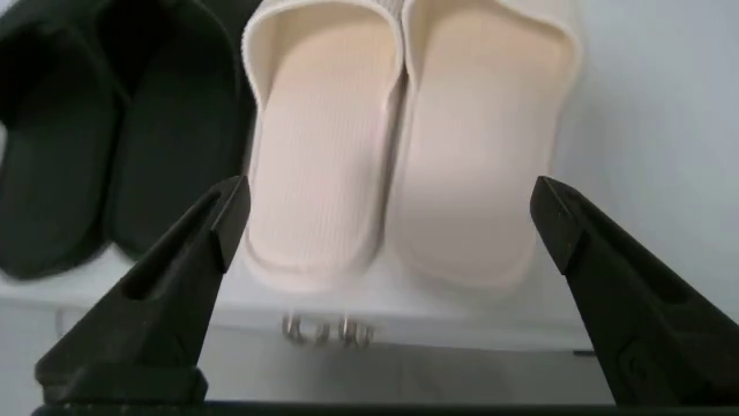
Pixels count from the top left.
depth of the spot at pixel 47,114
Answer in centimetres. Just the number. 32.5
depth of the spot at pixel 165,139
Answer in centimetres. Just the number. 30.3
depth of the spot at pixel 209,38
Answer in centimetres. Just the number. 31.6
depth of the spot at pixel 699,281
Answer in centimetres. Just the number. 22.4
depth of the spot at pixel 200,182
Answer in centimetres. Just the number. 28.6
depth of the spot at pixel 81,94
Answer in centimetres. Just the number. 32.2
